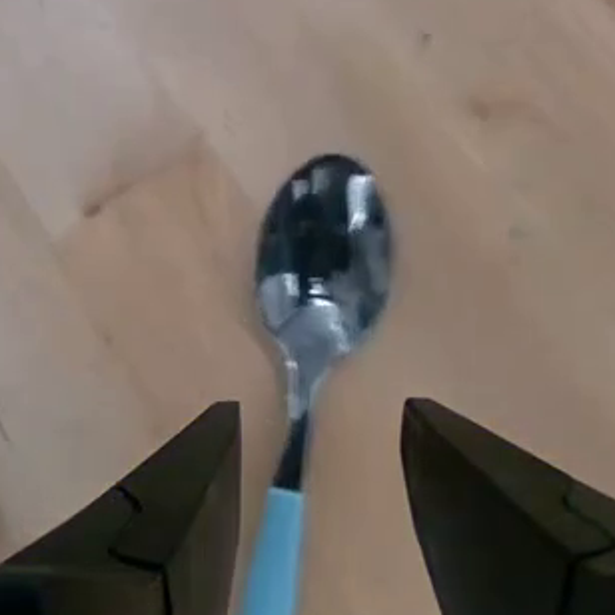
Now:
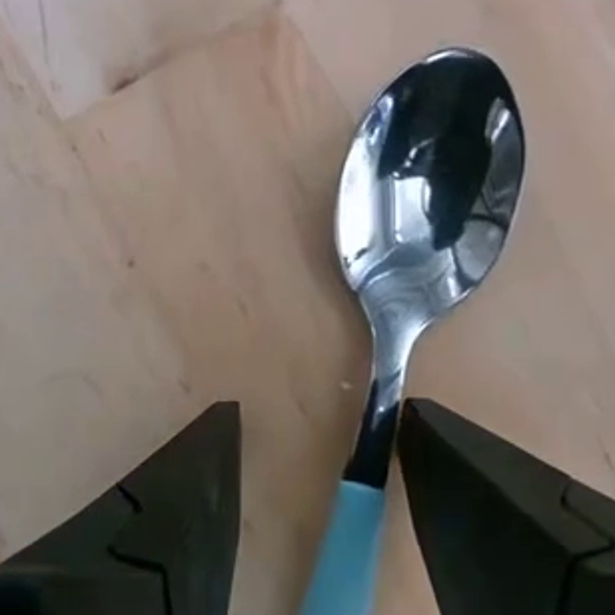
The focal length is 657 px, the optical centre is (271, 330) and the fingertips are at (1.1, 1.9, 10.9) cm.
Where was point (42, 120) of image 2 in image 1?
[40, 243]
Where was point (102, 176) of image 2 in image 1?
[83, 279]
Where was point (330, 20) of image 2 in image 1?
[240, 145]
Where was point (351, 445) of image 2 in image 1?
[275, 463]
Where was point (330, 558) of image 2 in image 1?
[261, 556]
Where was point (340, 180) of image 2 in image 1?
[251, 265]
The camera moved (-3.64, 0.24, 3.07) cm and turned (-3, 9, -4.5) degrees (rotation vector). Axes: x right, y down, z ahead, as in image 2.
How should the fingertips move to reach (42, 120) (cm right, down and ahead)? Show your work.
Same point in image 1: (40, 243)
Lens distortion: small
Corrected for the turn = (40, 243) rotated by (3, -9, 4.5) degrees = (-77, 176)
Parallax in x = -77 − 42 = -119 px
Pixels from centre = -77 − 271 = -348 px
Depth = (focal length × move right − pixels from centre × move ahead) / parallax = (657 × (-3.64) − (-348) × 3.07) / (-119) = (-2391.48 − (-1068.36)) / (-119) = -1323.12 / (-119) = 11.1 cm
Right of the camera = (x − centre x) × depth / focal length = (42 − 271) × 11.1 / 657 = -3.9 cm
Down from the camera = (y − centre y) × depth / focal length = (120 − 330) × 11.1 / 657 = -3.5 cm
From the fingertips = (right, down, depth) − fingertips = (-3.9, -3.5, 11.1) − (1.1, 1.9, 10.9) = (-5.0, -5.4, 0.2) cm
Would closing now pinch that exact spot? no
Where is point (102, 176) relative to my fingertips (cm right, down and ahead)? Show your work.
Same point in image 1: (83, 279)
Lens distortion: small
Corrected for the turn = (83, 279) rotated by (3, -9, 4.5) degrees = (-30, 220)
Parallax in x = -30 − 102 = -132 px
Pixels from centre = -30 − 271 = -301 px
Depth = (focal length × move right − pixels from centre × move ahead) / parallax = (657 × (-3.64) − (-301) × 3.07) / (-132) = (-2391.48 − (-924.07)) / (-132) = -1467.41 / (-132) = 11.1 cm
Right of the camera = (x − centre x) × depth / focal length = (102 − 271) × 11.1 / 657 = -2.9 cm
Down from the camera = (y − centre y) × depth / focal length = (176 − 330) × 11.1 / 657 = -2.6 cm
From the fingertips = (right, down, depth) − fingertips = (-2.9, -2.6, 11.1) − (1.1, 1.9, 10.9) = (-4.0, -4.5, 0.2) cm
Would closing now pinch that exact spot? no
